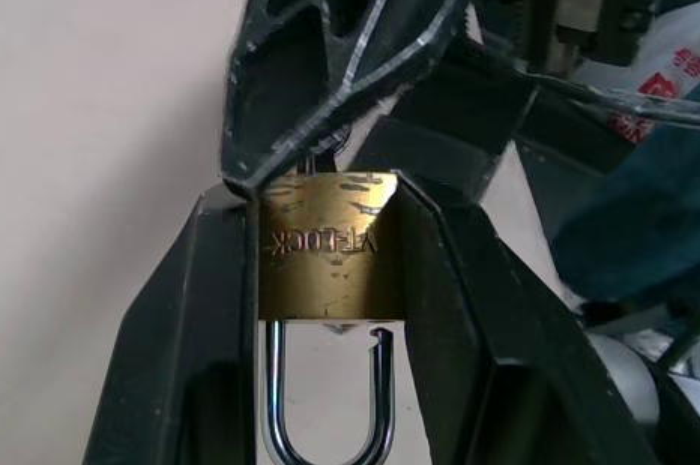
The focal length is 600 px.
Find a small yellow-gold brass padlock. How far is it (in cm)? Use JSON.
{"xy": [328, 266], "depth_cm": 9.1}
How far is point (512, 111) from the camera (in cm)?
13.1
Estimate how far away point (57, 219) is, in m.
0.246
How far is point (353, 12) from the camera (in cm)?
7.3
